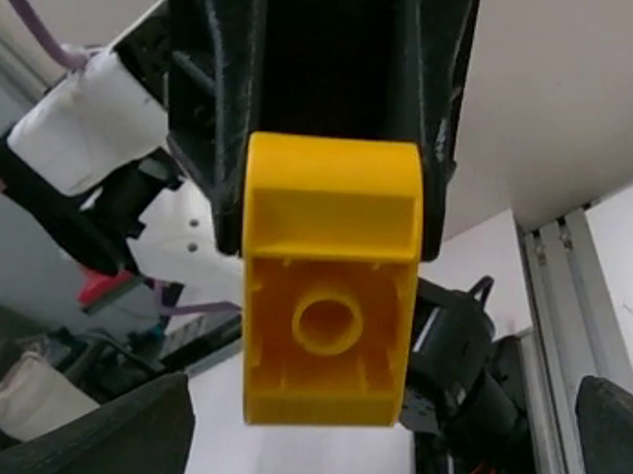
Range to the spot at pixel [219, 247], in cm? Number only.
14.3

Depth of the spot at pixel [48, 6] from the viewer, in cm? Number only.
68.8

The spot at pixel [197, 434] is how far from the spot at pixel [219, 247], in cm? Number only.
77.9

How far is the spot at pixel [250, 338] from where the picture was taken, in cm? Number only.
13.8

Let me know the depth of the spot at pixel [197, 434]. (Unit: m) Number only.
0.874

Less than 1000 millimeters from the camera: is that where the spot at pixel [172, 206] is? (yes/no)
Yes

